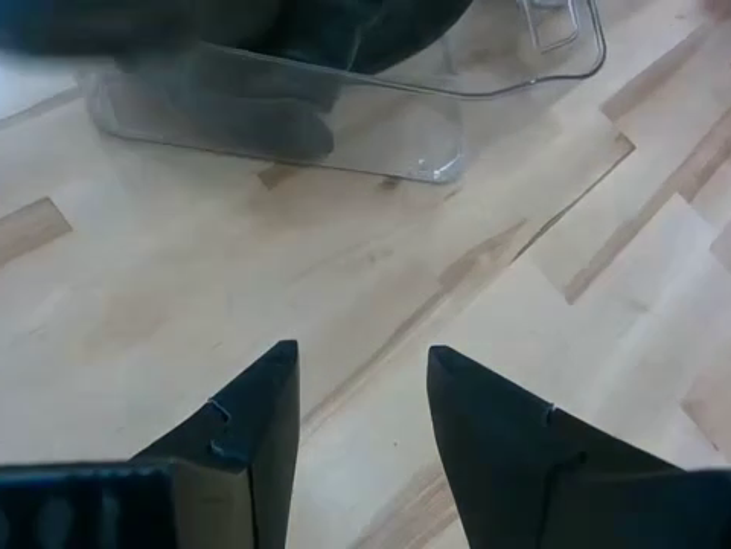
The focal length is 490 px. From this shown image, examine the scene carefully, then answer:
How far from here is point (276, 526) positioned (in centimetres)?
8.1

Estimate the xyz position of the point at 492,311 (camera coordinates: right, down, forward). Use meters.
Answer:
(0.073, 0.022, 0.293)

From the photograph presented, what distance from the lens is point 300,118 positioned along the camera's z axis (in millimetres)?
298

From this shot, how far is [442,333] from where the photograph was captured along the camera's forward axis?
27.6 centimetres

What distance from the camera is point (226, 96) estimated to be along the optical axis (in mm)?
285

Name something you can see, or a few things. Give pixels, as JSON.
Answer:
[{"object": "clear bin", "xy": [337, 130]}]

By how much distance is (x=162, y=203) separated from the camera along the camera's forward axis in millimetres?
248

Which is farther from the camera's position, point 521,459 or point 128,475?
point 521,459

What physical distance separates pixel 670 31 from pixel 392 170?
1.131ft

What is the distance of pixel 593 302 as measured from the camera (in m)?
0.321

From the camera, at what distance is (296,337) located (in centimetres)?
24.7

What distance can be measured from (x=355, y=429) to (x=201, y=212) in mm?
136

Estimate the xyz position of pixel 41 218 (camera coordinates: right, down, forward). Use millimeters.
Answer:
(-156, -27, 224)

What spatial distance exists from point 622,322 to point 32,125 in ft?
1.176

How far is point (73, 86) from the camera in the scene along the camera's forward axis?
254 millimetres

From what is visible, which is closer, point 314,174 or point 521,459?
point 521,459

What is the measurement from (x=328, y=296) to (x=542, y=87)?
24.8cm
